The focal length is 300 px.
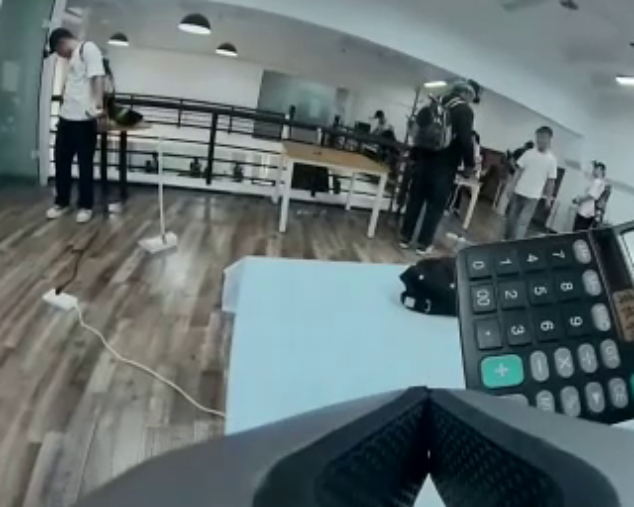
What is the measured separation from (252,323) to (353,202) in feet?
11.503

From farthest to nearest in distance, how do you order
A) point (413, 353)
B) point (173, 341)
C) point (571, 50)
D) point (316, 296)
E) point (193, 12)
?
1. point (193, 12)
2. point (571, 50)
3. point (173, 341)
4. point (316, 296)
5. point (413, 353)

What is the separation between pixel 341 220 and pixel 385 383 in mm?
3027

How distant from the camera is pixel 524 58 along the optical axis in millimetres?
3236

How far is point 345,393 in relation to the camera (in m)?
0.411

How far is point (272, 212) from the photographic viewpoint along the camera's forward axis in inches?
129.13

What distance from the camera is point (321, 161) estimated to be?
8.745 feet

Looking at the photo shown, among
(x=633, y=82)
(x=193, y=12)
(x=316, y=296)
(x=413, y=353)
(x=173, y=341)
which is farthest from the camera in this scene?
(x=193, y=12)

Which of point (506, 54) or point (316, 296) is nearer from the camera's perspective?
point (316, 296)

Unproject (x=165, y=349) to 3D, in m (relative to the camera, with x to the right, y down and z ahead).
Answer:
(-0.727, 0.439, 1.422)

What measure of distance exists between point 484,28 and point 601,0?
161.9 cm

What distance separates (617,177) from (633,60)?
204.1 centimetres

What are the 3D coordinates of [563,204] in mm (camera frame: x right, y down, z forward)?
(4650, -964, 4364)

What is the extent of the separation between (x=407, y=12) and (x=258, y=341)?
4.097 m

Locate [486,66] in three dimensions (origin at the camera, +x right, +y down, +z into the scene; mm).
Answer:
(2192, -2718, 3298)

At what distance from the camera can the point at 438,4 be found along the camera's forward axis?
291.2 centimetres

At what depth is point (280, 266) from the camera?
747mm

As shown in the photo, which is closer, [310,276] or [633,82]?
[310,276]

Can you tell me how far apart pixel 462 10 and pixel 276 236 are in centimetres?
371.7

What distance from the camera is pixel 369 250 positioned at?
2.753 m

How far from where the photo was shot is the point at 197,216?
290.3 cm

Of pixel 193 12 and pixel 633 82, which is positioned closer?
pixel 633 82

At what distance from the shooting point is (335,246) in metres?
2.729
